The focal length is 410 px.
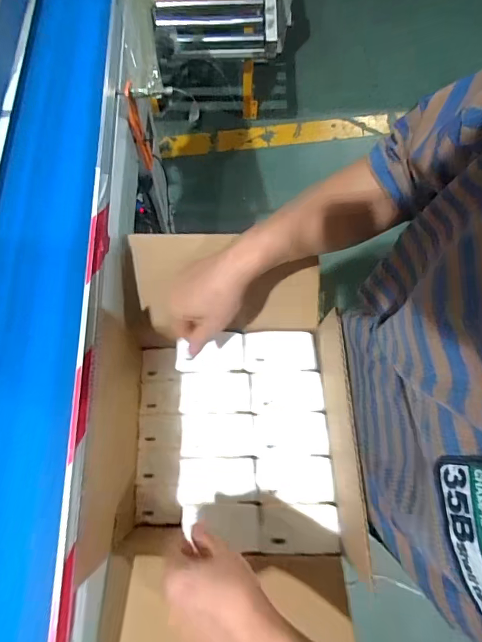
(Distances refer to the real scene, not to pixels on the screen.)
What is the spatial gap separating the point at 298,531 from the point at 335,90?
1632 millimetres

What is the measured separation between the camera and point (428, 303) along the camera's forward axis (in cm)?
30.1

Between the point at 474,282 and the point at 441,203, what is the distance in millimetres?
82

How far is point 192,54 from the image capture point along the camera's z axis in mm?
1056

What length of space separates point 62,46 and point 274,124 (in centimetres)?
101.8

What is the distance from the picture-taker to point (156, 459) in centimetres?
64.3

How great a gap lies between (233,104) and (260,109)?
0.423 feet

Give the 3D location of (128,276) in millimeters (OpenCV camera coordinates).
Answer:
(-158, -63, 566)

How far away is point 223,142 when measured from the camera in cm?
157.1

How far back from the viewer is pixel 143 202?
85.0cm

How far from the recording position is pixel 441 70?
163.7 centimetres

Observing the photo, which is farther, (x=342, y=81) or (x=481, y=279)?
(x=342, y=81)

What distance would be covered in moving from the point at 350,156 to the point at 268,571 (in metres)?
1.426

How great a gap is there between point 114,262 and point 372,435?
14.73 inches

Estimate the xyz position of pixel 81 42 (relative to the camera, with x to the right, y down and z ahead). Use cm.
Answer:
(-31.8, -55.4, 73.9)

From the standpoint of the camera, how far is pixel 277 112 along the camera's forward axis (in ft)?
5.433

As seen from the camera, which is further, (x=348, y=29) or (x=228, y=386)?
(x=348, y=29)

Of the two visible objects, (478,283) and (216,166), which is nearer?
(478,283)

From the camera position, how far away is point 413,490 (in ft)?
1.094

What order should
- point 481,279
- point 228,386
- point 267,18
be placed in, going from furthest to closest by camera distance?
point 267,18
point 228,386
point 481,279

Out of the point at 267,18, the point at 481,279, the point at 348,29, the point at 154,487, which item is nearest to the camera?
the point at 481,279

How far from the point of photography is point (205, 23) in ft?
3.524

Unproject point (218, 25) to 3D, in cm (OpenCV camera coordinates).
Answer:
(-6.5, -84.9, 108.1)
